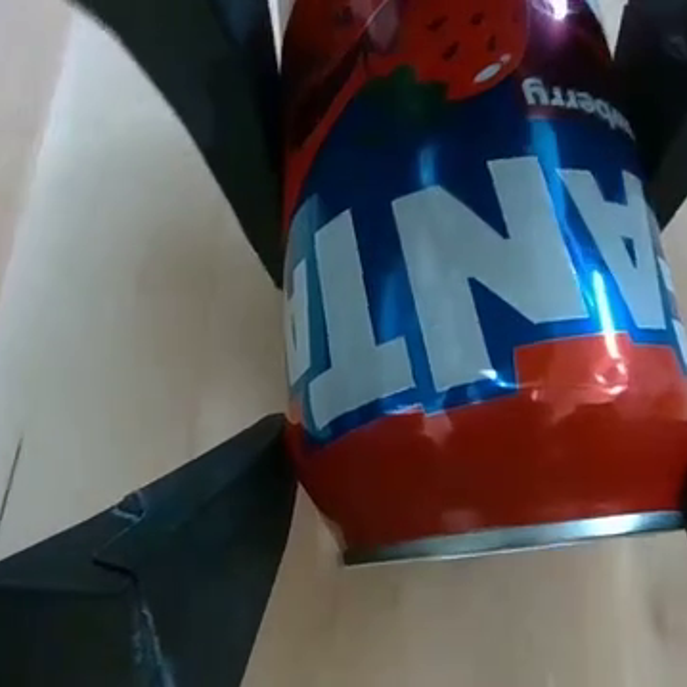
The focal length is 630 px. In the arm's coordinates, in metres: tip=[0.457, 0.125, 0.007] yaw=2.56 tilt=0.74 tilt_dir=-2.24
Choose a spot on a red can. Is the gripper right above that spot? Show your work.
Red can: pixel (490, 326)
Where the gripper would land: (497, 449)
Error right in the picture ~ -0.006 m
Error up in the picture ~ 0.008 m
Picture right, in the arm's axes = (cos(yaw), sin(yaw)) = (cos(2.56), sin(2.56)) = (-0.836, 0.549)
Picture up, in the arm's axes = (-sin(yaw), cos(yaw)) = (-0.549, -0.836)
Move = error right * picture right + error up * picture up = -0.006 * (-0.836, 0.549) + 0.008 * (-0.549, -0.836) = (0.001, -0.010) m
Target = tip + move = (0.457, 0.125) + (0.001, -0.010) = (0.458, 0.115) m
Length of the move = sqrt(0.001**2 + (-0.010)**2) = 0.010 m
Lined up (within 0.02 m)? 0.010 < 0.02, so yes
